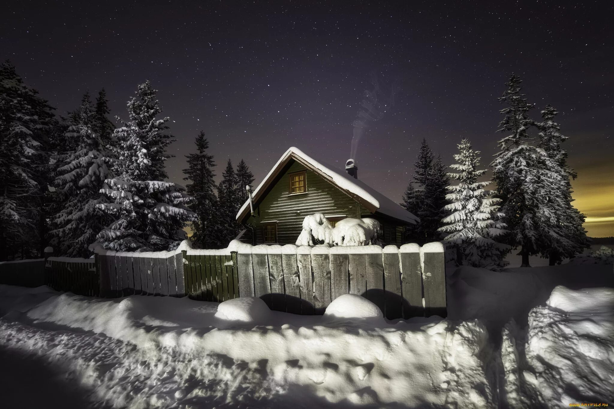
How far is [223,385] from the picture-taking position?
3.10m

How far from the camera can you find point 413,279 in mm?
4543

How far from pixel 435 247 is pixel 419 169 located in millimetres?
27474

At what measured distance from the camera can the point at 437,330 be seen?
10.5ft

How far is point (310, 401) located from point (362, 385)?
572mm

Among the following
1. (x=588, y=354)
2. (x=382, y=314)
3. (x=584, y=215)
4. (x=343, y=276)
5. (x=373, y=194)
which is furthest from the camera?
(x=584, y=215)

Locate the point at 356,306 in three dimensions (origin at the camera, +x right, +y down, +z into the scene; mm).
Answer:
(750, 1555, 4031)

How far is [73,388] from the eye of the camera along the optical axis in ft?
12.2

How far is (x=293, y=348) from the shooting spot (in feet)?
11.1

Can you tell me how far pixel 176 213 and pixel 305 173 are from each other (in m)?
8.41

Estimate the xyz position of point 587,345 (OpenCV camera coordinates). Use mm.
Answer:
(2707, 1367, 2561)

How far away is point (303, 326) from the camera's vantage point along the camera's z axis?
3.72 meters

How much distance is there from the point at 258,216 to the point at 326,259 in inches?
471

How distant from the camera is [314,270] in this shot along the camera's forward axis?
17.1 feet

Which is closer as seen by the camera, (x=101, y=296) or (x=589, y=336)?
(x=589, y=336)

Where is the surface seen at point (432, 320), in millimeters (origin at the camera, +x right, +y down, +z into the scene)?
(2014, 1858, 4254)

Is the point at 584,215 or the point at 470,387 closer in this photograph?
the point at 470,387

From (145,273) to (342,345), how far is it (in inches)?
257

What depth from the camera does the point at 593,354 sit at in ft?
8.18

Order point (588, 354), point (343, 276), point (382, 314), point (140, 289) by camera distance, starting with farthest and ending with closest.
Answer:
point (140, 289)
point (343, 276)
point (382, 314)
point (588, 354)

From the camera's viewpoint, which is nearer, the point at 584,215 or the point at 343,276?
the point at 343,276

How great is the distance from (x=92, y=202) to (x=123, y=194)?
454 centimetres

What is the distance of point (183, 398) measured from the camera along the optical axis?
2.98 meters
